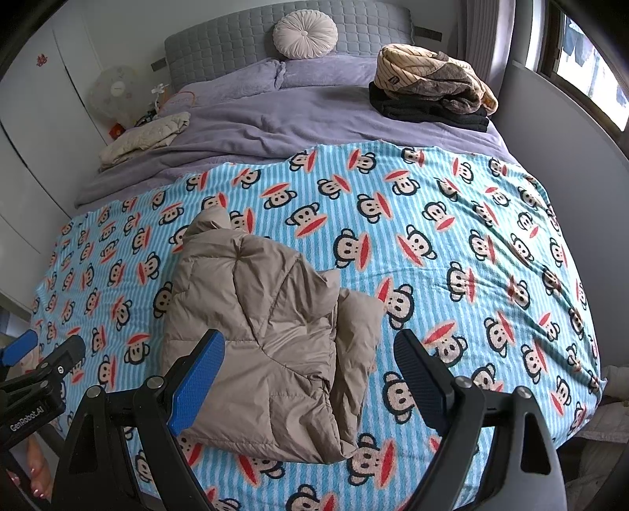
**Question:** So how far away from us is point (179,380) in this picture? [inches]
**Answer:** about 3.0 in

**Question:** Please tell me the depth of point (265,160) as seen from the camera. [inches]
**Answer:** about 23.9 in

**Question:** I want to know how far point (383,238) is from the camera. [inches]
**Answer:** about 17.0 in

